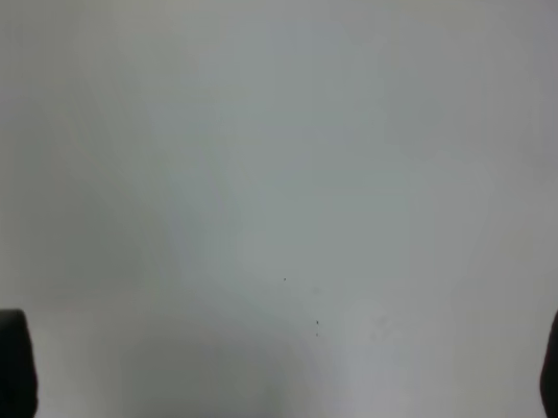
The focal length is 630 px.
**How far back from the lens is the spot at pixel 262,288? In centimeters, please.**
33.7

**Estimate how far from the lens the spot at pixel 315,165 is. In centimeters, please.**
32.8

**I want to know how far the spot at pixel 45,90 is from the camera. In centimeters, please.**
33.8

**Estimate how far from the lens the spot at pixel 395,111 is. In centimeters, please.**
32.1

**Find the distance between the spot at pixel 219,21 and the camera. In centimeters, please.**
32.5

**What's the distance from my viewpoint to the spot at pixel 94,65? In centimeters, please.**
33.4

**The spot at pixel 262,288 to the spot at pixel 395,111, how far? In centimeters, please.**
11.5

